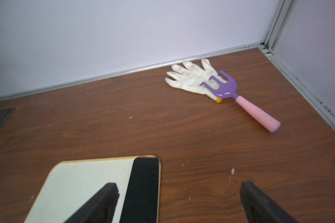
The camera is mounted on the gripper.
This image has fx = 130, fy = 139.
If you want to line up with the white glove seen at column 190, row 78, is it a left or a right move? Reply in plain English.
To line up with the white glove seen at column 190, row 78, the gripper must shift right.
